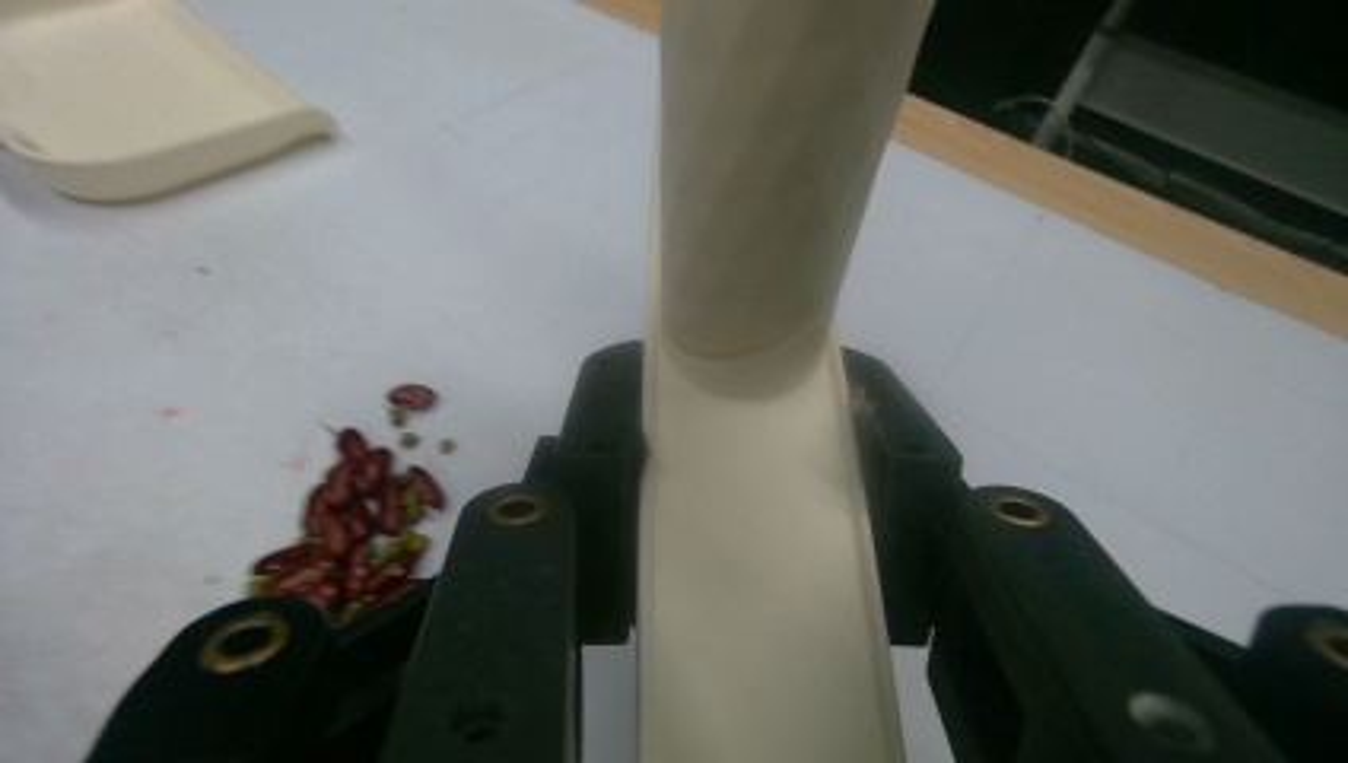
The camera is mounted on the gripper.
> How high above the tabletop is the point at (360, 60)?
0.0 centimeters
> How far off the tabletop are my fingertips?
8.8 centimeters
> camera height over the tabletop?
17.7 centimeters
